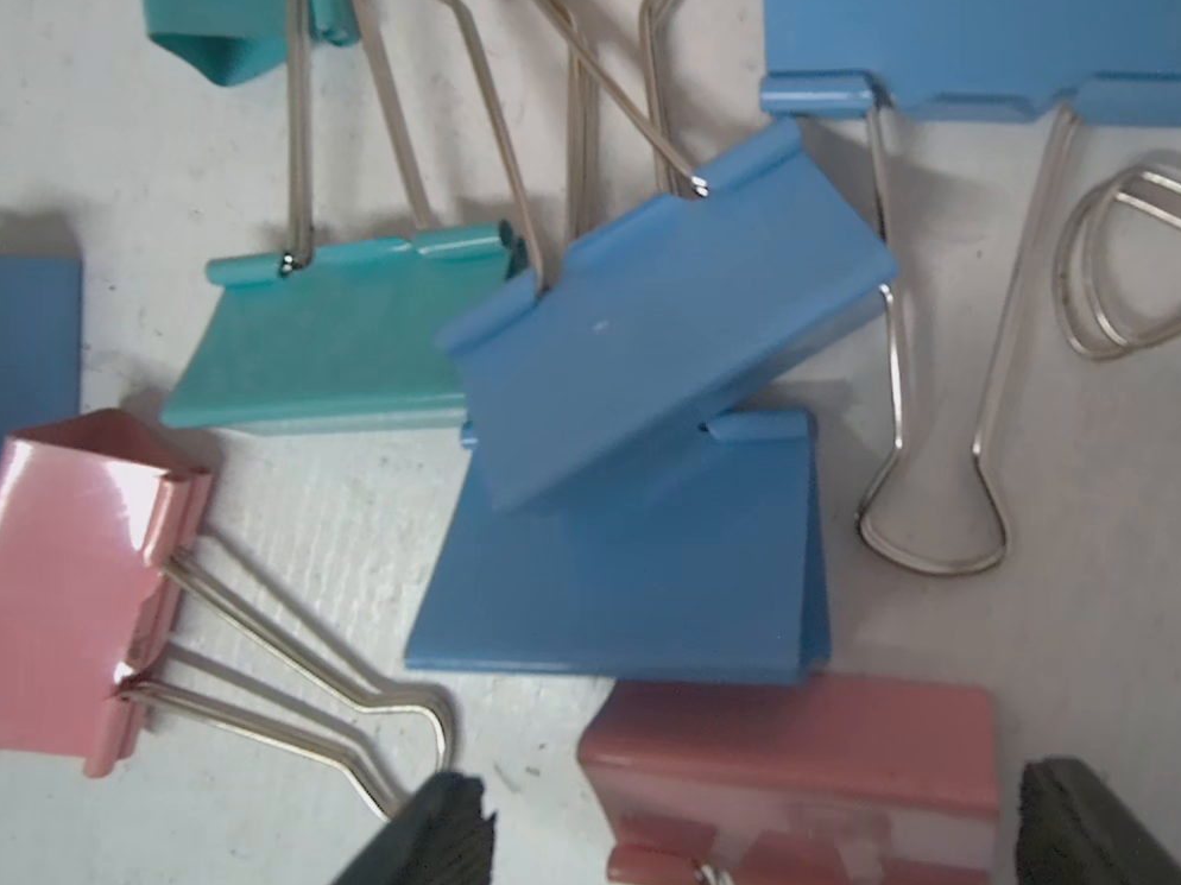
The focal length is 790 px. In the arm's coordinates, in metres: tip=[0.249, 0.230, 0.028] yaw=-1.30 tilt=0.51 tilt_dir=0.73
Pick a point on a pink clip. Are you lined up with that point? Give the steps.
Pink clip: at (801, 740)
Spot straight below the gripper: (735, 797)
Gap right in the image ~ 0.007 m
Gap up in the image ~ 0.007 m
Image right, in the arm's axes = (cos(yaw), sin(yaw)) = (cos(-1.30), sin(-1.30)) = (0.267, -0.964)
Image up, in the arm's axes = (-sin(yaw), cos(yaw)) = (0.964, 0.267)
Move = gap right * image right + gap up * image up = 0.007 * (0.267, -0.964) + 0.007 * (0.964, 0.267) = (0.009, -0.005) m
New position = tip + move = (0.249, 0.230) + (0.009, -0.005) = (0.258, 0.225) m
Distance to move = sqrt(0.009**2 + (-0.005)**2) = 0.010 m
Lined up (within 0.02 m)? 0.010 < 0.02, so yes
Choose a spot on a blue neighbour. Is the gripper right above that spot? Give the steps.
Blue neighbour: at (617, 570)
Spot straight below the gripper: (735, 797)
Gap right in the image ~ -0.014 m
Gap up in the image ~ 0.026 m
Image right, in the arm's axes = (cos(yaw), sin(yaw)) = (cos(-1.30), sin(-1.30)) = (0.267, -0.964)
Image up, in the arm's axes = (-sin(yaw), cos(yaw)) = (0.964, 0.267)
Move = gap right * image right + gap up * image up = -0.014 * (0.267, -0.964) + 0.026 * (0.964, 0.267) = (0.021, 0.020) m
New position = tip + move = (0.249, 0.230) + (0.021, 0.020) = (0.270, 0.250) m
Distance to move = sqrt(0.021**2 + 0.020**2) = 0.029 m
Lined up (within 0.02 m)? 0.029 >= 0.02, so no
